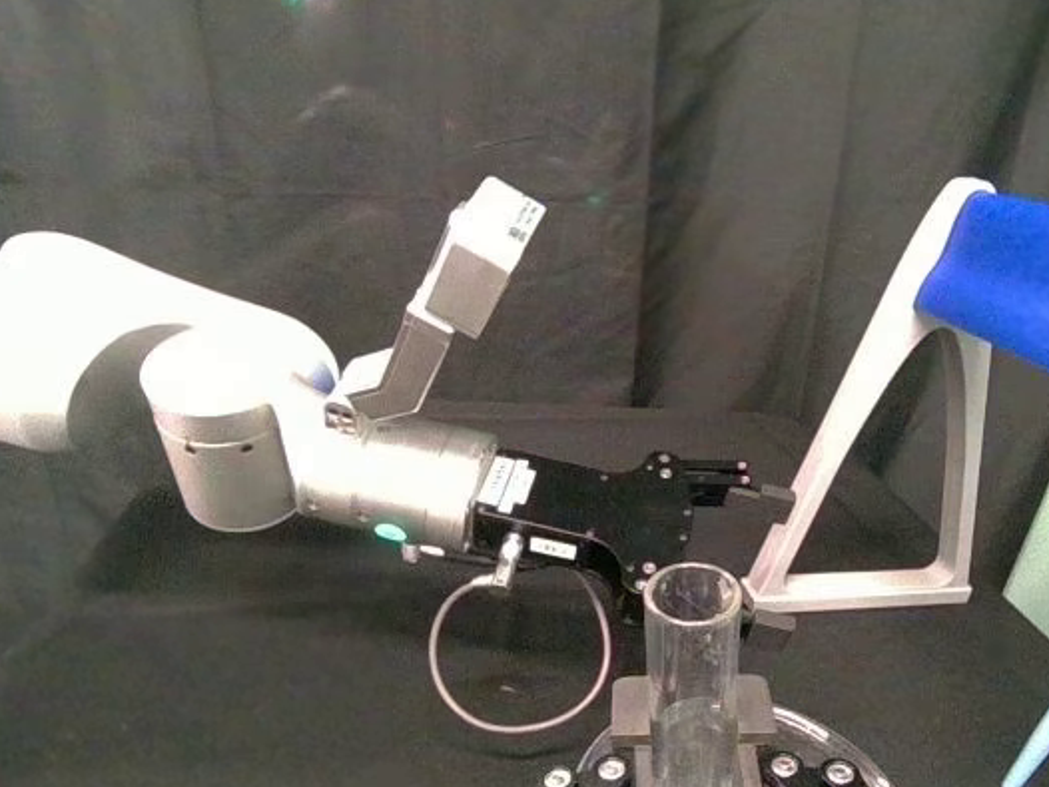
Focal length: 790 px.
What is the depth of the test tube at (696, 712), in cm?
13.0
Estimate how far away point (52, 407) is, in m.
0.342
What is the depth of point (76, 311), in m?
0.351
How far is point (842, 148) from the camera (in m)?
0.763
